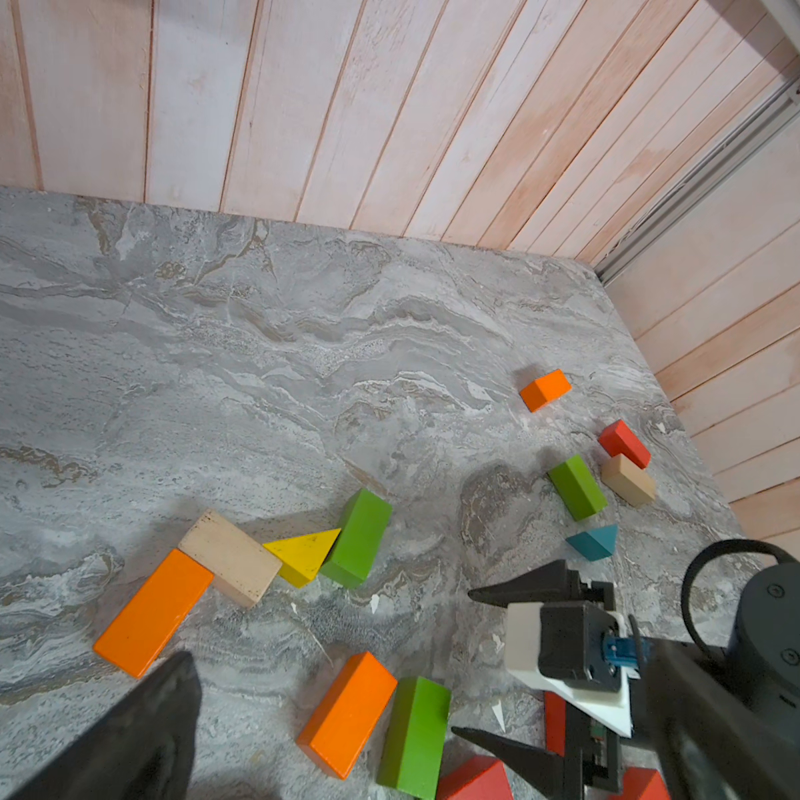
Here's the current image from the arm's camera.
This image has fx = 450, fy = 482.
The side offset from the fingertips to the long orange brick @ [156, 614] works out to 0.15 m to the left.
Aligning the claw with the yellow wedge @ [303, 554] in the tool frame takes 0.08 m to the left and 0.13 m down.
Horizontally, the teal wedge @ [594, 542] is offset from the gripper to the right.
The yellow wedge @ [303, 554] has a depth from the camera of 0.30 m.
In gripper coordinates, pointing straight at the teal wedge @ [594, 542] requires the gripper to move down.
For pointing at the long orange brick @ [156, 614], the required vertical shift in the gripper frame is down.
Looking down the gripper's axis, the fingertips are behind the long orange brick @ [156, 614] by 0.11 m.
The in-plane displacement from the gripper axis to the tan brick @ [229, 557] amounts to 0.12 m to the left and 0.12 m down.
